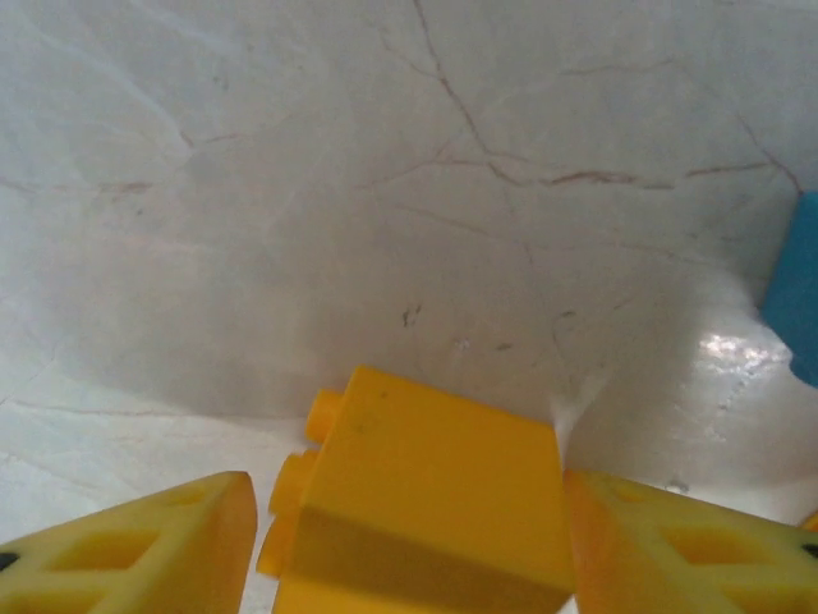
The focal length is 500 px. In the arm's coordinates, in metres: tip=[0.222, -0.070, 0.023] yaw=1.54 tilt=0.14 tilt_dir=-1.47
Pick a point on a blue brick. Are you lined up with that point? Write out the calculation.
Blue brick: at (795, 307)
Spot straight below the gripper: (406, 498)
Error right in the picture ≈ 0.054 m
Error up in the picture ≈ 0.043 m
Picture right, in the arm's axes = (cos(yaw), sin(yaw)) = (cos(1.54), sin(1.54)) = (0.031, 1.000)
Picture up, in the arm's axes = (-sin(yaw), cos(yaw)) = (-1.000, 0.031)
Move = error right · picture right + error up · picture up = 0.054 · (0.031, 1.000) + 0.043 · (-1.000, 0.031) = (-0.041, 0.055) m
Goal = tip + move = (0.222, -0.070) + (-0.041, 0.055) = (0.181, -0.015) m
Distance to move = √((-0.041)² + 0.055²) = 0.069 m
Lined up (within 0.02 m)? 0.069 ≥ 0.02, so no
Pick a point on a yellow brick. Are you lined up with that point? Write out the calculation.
Yellow brick: at (435, 493)
Spot straight below the gripper: (406, 498)
Error right in the picture ≈ 0.007 m
Error up in the picture ≈ 0.015 m
Picture right, in the arm's axes = (cos(yaw), sin(yaw)) = (cos(1.54), sin(1.54)) = (0.031, 1.000)
Picture up, in the arm's axes = (-sin(yaw), cos(yaw)) = (-1.000, 0.031)
Move = error right · picture right + error up · picture up = 0.007 · (0.031, 1.000) + 0.015 · (-1.000, 0.031) = (-0.015, 0.007) m
Goal = tip + move = (0.222, -0.070) + (-0.015, 0.007) = (0.207, -0.063) m
Distance to move = √((-0.015)² + 0.007²) = 0.017 m
Lined up (within 0.02 m)? 0.017 < 0.02, so yes
